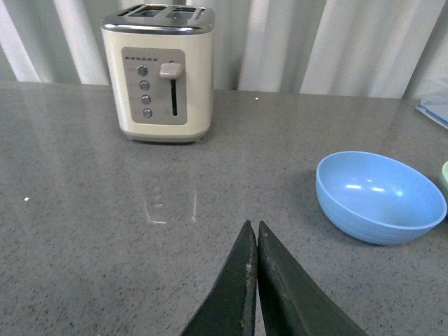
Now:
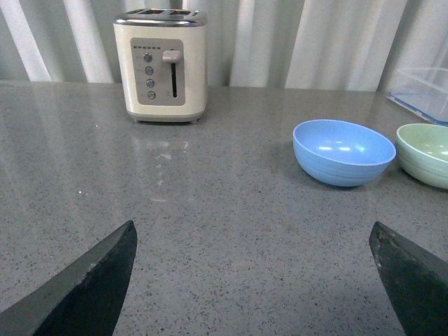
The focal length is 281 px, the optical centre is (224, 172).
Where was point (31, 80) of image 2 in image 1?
[18, 80]
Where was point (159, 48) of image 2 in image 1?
[155, 59]
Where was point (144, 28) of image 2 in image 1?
[138, 36]
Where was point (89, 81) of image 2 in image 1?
[81, 81]
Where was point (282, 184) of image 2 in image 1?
[301, 236]
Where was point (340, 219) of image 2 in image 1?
[376, 294]
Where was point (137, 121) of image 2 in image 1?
[132, 140]
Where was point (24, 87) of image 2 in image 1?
[9, 89]
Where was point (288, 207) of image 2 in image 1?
[310, 272]
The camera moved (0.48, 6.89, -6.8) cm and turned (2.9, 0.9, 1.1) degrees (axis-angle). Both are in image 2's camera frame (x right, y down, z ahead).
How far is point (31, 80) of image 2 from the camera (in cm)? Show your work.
Match in image 1: (18, 80)
Lens distortion: small
Without the rotation = (18, 80) rotated by (-2.9, -0.9, -1.1) degrees = (13, 99)
Shift in y = 99 − 80 = 19 px
Pixels from centre = 99 − 172 = -73 px
Depth = (focal length × move down − pixels from centre × move ahead) ÷ shift = (281 × 6.89 − (-73) × (-6.8)) ÷ 19 = (1936.09 − 496.4) ÷ 19 = 1439.69 ÷ 19 = 75.8 cm
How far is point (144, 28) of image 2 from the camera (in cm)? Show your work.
Match in image 1: (138, 36)
Lens distortion: small
Without the rotation = (138, 36) rotated by (-2.9, -0.9, -1.1) degrees = (133, 54)
Shift in y = 54 − 28 = 26 px
Pixels from centre = 54 − 172 = -118 px
Depth = (focal length × move down − pixels from centre × move ahead) ÷ shift = (281 × 6.89 − (-118) × (-6.8)) ÷ 26 = (1936.09 − 802.4) ÷ 26 = 1133.69 ÷ 26 = 43.6 cm
